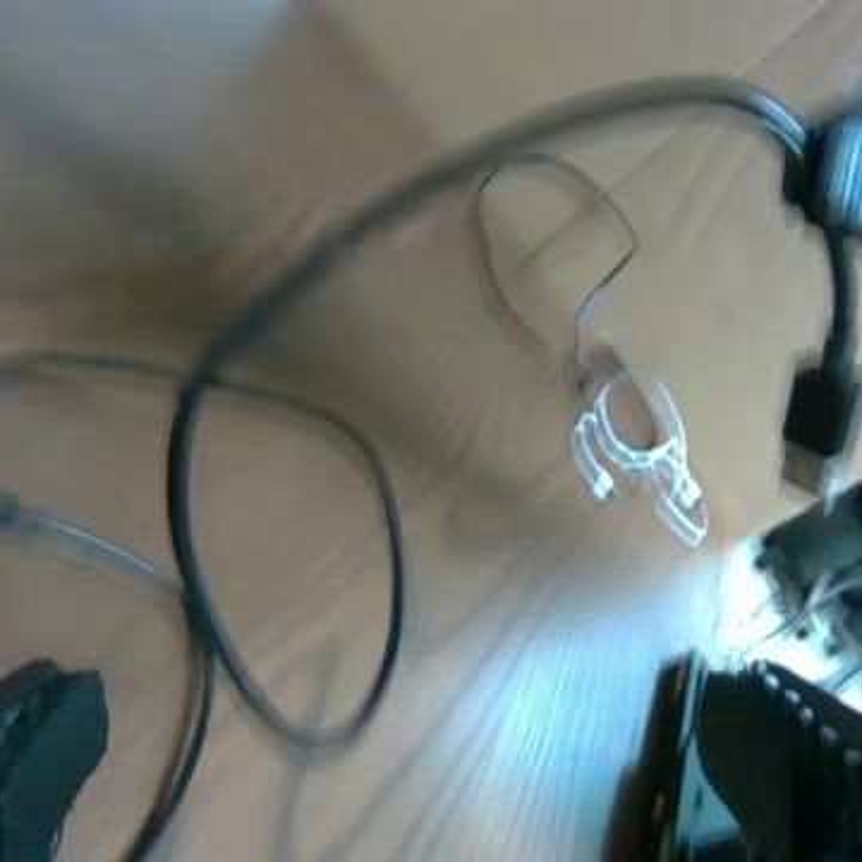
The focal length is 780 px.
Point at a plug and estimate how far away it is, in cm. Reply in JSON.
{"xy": [824, 408], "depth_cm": 15.9}
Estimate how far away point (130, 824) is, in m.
0.251
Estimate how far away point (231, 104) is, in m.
0.580
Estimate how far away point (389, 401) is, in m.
0.508
